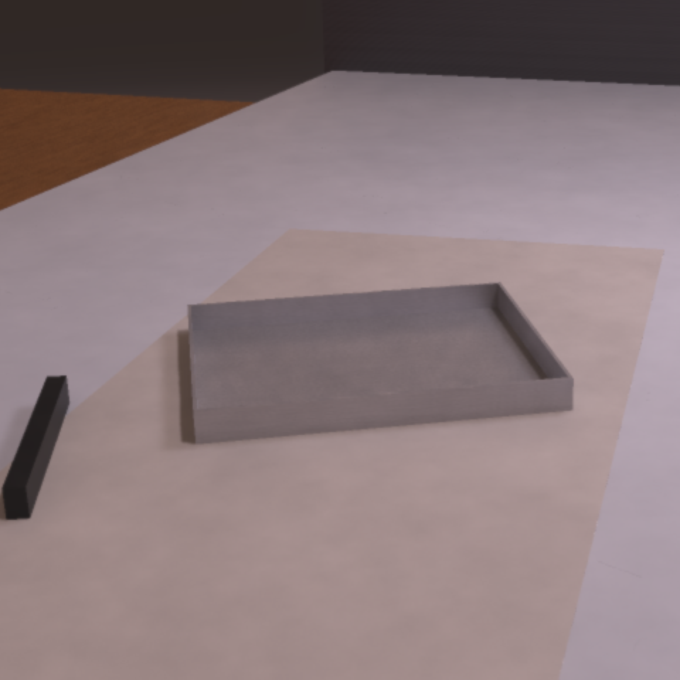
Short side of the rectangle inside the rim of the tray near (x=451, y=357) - 16.3 cm
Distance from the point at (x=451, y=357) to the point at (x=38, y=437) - 24.7 cm
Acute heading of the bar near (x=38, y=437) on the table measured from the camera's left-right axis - 87°
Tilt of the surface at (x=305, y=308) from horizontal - 90°
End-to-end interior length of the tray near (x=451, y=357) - 19.7 cm
